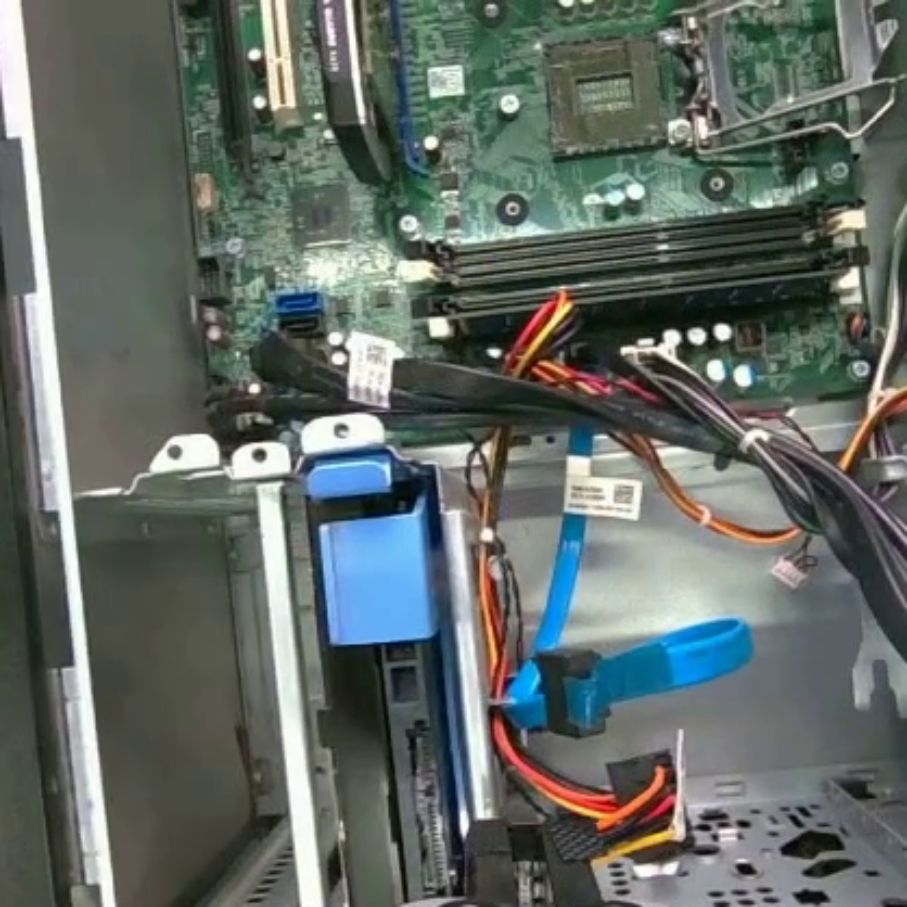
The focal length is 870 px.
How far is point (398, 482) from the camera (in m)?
0.19
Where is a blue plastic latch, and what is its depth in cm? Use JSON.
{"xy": [378, 580], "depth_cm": 18.0}
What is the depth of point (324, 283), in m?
0.32
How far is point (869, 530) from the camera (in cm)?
22.4
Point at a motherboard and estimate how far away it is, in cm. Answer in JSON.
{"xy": [413, 168], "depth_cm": 30.7}
